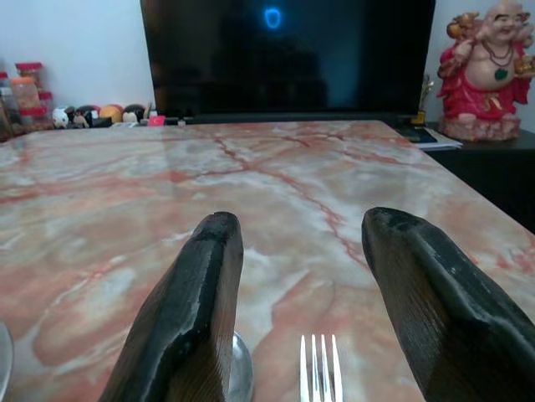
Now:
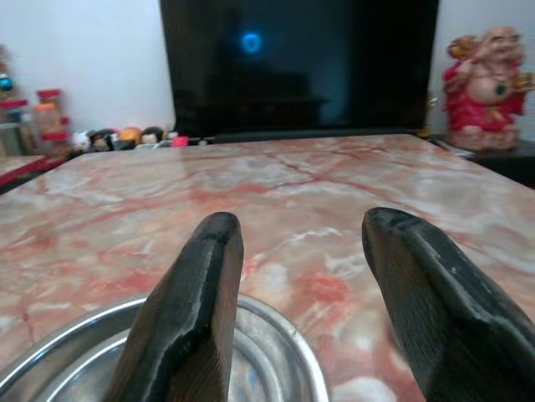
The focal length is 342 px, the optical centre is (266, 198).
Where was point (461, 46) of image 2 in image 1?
[461, 25]
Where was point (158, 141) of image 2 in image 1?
[138, 119]
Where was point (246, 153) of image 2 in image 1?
[195, 136]
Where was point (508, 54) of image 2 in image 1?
[512, 35]
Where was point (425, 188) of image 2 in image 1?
[356, 185]
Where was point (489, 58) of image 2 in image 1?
[490, 38]
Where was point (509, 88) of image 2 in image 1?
[511, 73]
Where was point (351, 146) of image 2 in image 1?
[309, 132]
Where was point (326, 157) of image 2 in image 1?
[274, 143]
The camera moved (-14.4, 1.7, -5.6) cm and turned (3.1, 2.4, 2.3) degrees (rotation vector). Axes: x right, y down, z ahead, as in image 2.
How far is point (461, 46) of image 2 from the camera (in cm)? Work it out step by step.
In image 1: (461, 25)
Lens distortion: small
Corrected for the turn = (461, 25) rotated by (-3.1, -2.4, -2.3) degrees = (431, 44)
Shift in x = 431 - 461 = -30 px
Pixels from centre = 431 - 266 = 165 px
Depth = (focal length * move right - pixels from centre * move ahead) / shift = (342 * (-14.4) - 165 * (-5.6)) / (-30) = (-4924.8 - (-924)) / (-30) = -4000.8 / (-30) = 133.4 cm
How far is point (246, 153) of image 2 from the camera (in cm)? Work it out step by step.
In image 1: (195, 136)
Lens distortion: small
Corrected for the turn = (195, 136) rotated by (-3.1, -2.4, -2.3) degrees = (178, 158)
Shift in x = 178 - 246 = -68 px
Pixels from centre = 178 - 266 = -88 px
Depth = (focal length * move right - pixels from centre * move ahead) / shift = (342 * (-14.4) - (-88) * (-5.6)) / (-68) = (-4924.8 - 492.8) / (-68) = -5417.6 / (-68) = 79.7 cm
